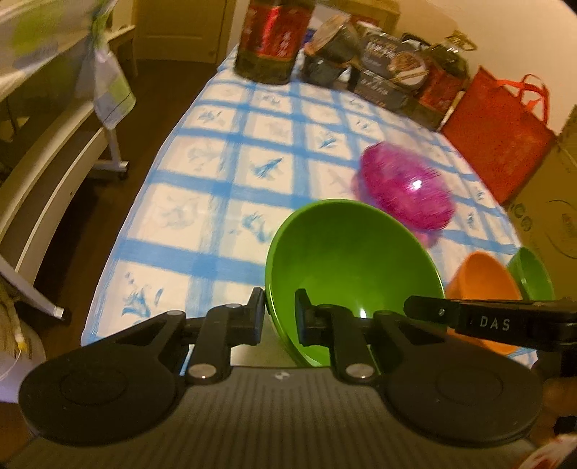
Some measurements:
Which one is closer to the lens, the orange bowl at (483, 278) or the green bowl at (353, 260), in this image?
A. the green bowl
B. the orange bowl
A
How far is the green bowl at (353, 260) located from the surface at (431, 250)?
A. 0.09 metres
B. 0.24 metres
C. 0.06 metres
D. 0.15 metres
B
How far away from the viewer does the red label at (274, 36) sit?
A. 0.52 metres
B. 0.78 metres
A
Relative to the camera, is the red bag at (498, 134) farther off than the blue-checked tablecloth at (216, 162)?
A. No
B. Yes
B
